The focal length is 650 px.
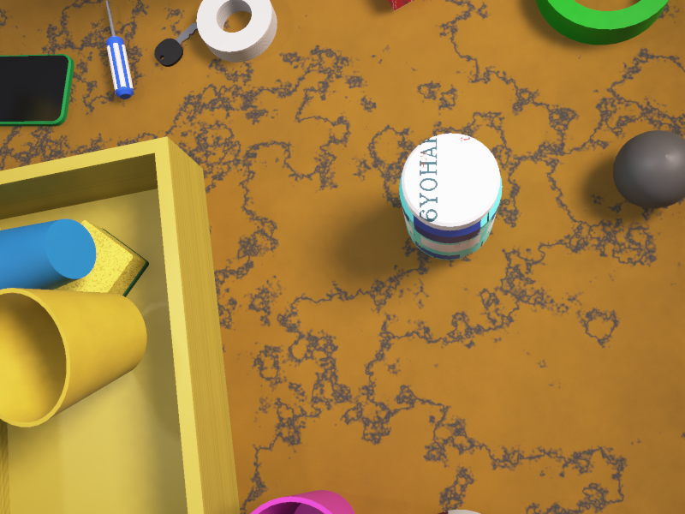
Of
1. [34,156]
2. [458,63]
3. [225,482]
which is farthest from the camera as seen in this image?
[34,156]

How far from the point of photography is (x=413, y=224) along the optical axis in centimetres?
44.4

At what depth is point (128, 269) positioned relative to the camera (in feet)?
1.718

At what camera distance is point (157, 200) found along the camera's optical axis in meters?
0.560

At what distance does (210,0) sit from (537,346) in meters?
0.401

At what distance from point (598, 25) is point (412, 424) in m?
0.341

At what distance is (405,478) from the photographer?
0.489 metres

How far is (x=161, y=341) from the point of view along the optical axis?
535 millimetres

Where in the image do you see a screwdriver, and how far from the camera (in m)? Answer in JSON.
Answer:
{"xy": [118, 62], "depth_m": 0.577}

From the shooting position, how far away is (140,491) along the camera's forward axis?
0.514 meters

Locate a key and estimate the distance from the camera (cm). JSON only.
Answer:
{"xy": [173, 47], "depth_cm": 58.7}

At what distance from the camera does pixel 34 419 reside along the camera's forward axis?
1.392 feet

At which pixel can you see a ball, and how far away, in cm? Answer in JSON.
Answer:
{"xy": [652, 170], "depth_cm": 45.3}

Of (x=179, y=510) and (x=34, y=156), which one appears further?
(x=34, y=156)

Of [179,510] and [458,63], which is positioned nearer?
[179,510]

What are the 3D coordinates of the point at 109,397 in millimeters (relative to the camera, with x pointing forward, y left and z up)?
(533, 190, -115)

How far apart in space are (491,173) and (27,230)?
1.102 feet

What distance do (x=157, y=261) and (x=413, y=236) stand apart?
0.721 feet

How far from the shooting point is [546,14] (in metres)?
0.535

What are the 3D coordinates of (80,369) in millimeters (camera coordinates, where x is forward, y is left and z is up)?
(414, 166, -71)
